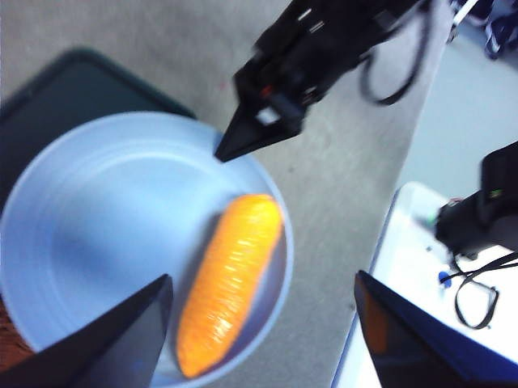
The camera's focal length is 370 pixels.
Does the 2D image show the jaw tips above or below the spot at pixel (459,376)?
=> above
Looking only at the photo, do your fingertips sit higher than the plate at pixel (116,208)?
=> no
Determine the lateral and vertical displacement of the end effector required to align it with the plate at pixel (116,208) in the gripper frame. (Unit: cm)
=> 12.0 left / 4.3 down
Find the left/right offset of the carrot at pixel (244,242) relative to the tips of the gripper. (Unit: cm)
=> 1.7 left
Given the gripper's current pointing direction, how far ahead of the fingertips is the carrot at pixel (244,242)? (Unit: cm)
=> 14.8
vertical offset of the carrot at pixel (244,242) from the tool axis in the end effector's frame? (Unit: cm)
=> 6.3 down
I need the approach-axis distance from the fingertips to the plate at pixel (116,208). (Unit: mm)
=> 168
